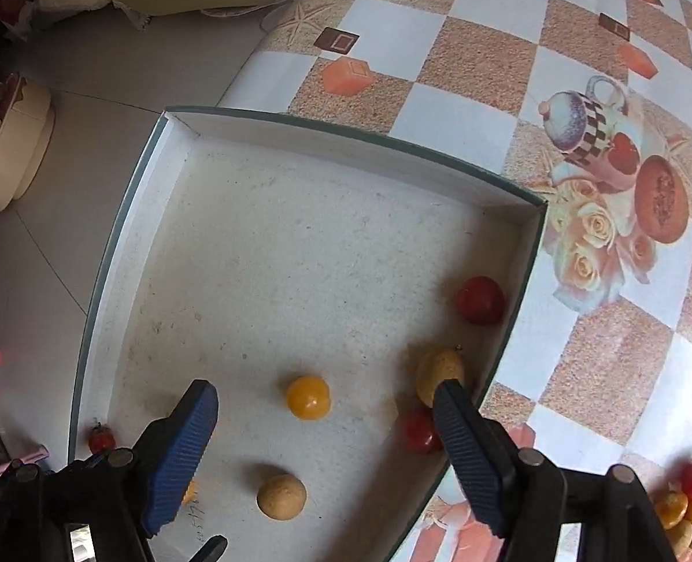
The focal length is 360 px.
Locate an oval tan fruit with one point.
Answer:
[440, 373]

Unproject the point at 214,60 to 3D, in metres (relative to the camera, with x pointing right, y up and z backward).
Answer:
(-0.426, 0.746, -0.969)

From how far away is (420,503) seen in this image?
0.125 metres

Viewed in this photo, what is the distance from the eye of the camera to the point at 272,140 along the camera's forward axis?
0.180 m

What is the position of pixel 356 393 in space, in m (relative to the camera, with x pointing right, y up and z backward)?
(0.005, -0.054, -0.164)

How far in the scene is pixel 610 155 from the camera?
14.6 centimetres

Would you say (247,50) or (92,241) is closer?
(247,50)

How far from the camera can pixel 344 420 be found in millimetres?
164

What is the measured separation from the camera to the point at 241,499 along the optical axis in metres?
0.171

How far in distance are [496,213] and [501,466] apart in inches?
4.71

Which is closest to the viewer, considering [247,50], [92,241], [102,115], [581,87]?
[581,87]

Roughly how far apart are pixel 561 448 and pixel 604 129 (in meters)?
0.172

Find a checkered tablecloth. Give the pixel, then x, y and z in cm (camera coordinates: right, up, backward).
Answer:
[478, 50], at (8.2, 14.0, -17.2)

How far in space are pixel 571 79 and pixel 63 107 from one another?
2.129m

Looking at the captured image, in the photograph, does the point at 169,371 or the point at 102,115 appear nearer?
the point at 169,371

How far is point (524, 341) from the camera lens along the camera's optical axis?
0.151m

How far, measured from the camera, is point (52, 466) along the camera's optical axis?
1042 millimetres

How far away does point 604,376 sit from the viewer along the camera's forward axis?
137 millimetres

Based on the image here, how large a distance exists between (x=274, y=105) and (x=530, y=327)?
0.190 metres
